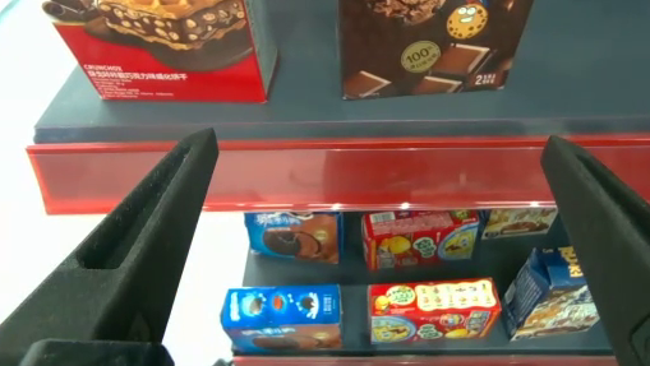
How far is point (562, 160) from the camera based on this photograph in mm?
113

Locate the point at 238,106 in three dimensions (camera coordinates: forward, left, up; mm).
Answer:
(222, 46, 41)

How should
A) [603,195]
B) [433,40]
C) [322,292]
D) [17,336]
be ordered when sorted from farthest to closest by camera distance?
[322,292]
[433,40]
[603,195]
[17,336]

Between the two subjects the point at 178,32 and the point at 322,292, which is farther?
the point at 322,292

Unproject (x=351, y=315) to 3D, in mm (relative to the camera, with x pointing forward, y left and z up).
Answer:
(506, -33, -159)

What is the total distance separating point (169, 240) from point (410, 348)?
442 mm

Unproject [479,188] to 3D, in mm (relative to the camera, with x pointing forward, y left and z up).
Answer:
(208, -78, -3)

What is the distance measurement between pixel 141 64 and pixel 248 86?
0.052 m

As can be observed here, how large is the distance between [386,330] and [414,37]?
1.187ft

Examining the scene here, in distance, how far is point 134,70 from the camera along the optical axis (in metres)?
0.211

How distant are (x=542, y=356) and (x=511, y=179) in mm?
366

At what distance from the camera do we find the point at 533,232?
0.542m

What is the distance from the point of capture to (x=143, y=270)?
0.084m

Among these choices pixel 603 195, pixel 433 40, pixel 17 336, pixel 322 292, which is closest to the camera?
pixel 17 336

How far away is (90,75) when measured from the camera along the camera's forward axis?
21.4cm

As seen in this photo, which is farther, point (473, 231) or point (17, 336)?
point (473, 231)

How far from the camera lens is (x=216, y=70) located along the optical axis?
0.686 feet

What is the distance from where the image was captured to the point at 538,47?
0.230m

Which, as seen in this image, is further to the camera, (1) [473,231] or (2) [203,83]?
(1) [473,231]

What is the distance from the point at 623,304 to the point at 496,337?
44.2 cm

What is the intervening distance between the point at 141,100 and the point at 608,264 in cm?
22.2

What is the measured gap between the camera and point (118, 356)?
0.219ft

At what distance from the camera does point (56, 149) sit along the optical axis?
212 mm
